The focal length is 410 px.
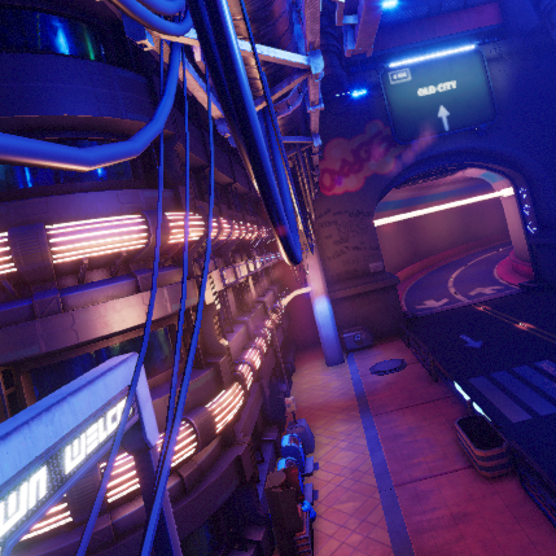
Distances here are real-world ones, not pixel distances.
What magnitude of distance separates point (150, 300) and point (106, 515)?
8277mm

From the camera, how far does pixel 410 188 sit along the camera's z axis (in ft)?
171

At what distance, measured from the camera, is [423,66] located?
26.8 meters

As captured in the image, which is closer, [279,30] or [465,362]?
[279,30]

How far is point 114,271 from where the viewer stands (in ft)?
31.8

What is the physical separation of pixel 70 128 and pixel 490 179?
38510mm

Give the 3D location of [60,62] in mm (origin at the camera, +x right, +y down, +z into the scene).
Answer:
(-4623, -4647, 9000)

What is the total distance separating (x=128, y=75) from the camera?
33.2ft

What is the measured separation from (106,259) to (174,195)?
2.50m

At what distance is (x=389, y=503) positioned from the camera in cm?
1259

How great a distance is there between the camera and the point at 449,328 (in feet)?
91.2

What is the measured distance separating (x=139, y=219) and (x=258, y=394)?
9.24 meters

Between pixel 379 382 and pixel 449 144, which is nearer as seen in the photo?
pixel 379 382

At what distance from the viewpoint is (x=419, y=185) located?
2105 inches

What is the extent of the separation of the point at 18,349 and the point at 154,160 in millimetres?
5086

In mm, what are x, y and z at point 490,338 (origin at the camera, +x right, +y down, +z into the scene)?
(12549, 3539, 23671)

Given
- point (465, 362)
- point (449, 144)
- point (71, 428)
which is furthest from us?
point (449, 144)

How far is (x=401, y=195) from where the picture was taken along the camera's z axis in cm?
5028

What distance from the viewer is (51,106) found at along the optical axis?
29.2 feet

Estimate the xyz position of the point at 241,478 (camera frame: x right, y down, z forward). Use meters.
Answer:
(-0.84, 5.09, 11.60)

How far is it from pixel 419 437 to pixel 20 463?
14.9m

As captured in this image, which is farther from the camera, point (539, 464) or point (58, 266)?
point (539, 464)

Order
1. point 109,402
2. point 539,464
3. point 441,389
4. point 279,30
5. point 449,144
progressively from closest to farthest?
point 109,402 → point 279,30 → point 539,464 → point 441,389 → point 449,144
